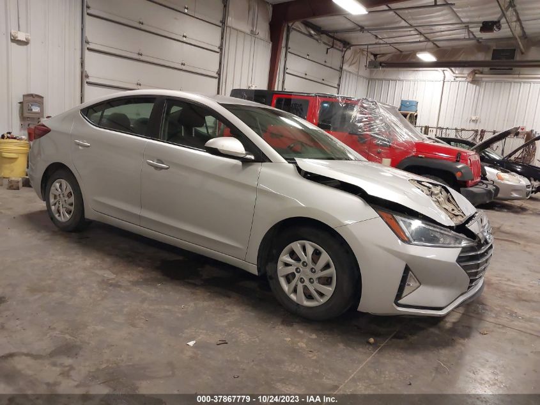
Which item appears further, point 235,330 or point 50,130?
point 50,130

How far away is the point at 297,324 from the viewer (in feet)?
8.46

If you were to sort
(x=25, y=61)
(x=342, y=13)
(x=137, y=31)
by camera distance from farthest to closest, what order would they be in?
1. (x=342, y=13)
2. (x=137, y=31)
3. (x=25, y=61)

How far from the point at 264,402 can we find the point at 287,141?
1.89 meters

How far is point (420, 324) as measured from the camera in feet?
9.09

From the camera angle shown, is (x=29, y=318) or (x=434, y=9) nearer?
(x=29, y=318)

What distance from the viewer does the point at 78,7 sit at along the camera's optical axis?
285 inches

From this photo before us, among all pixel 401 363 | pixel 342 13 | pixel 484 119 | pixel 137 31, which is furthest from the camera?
pixel 484 119

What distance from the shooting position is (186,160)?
117 inches

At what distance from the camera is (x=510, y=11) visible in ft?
33.9

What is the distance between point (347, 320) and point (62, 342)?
1.73 meters

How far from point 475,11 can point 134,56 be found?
8642mm

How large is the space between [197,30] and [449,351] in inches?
351

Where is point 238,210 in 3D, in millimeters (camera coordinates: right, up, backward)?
(-213, -52, -2729)

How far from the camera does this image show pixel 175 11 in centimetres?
879

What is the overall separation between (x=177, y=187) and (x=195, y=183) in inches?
6.8

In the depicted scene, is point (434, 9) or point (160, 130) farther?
point (434, 9)

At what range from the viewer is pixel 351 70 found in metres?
15.4

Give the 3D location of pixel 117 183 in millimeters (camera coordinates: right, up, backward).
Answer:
(-1261, 159, -3328)

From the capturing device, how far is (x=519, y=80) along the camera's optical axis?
13.4 m

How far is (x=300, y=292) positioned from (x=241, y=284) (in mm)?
703

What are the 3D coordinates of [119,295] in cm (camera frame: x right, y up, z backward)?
(-104, -64, -276)

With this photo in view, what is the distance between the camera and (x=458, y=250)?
236 cm
